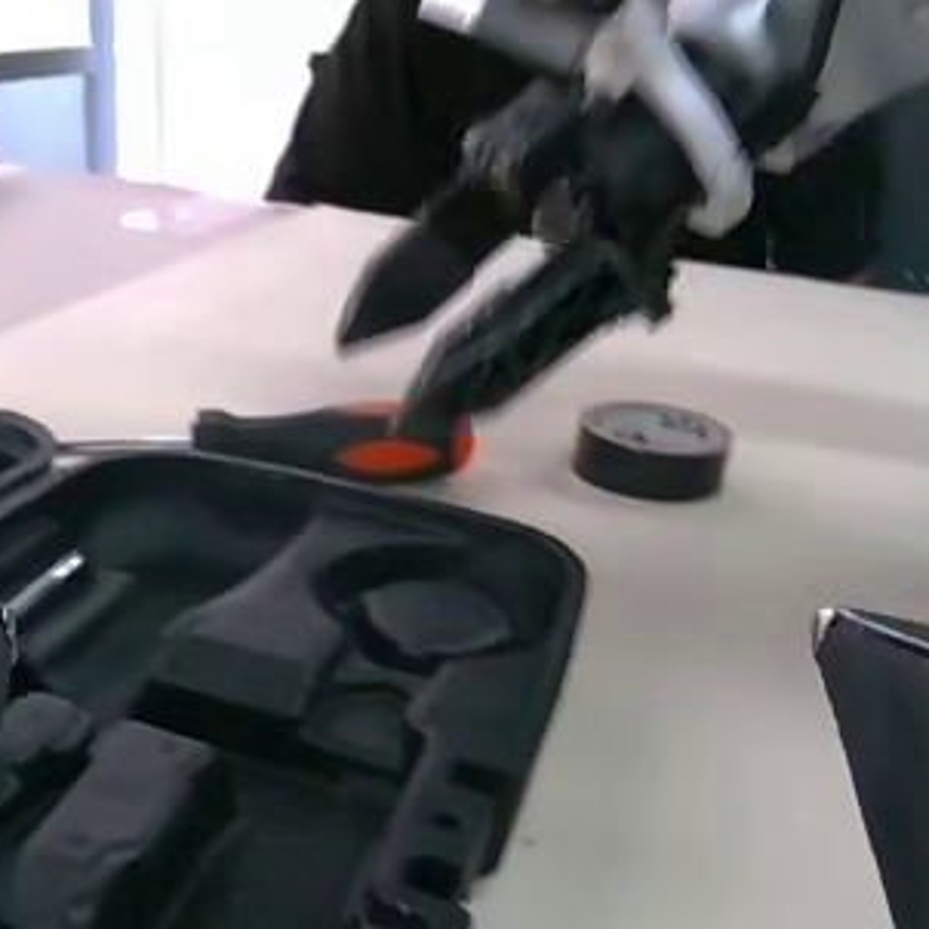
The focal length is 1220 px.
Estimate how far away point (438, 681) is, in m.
0.245
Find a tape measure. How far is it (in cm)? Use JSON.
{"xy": [653, 453], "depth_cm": 38.4}
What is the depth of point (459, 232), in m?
0.396
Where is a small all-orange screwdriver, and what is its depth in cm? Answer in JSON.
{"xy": [355, 444], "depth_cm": 37.7}
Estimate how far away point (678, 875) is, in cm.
22.5
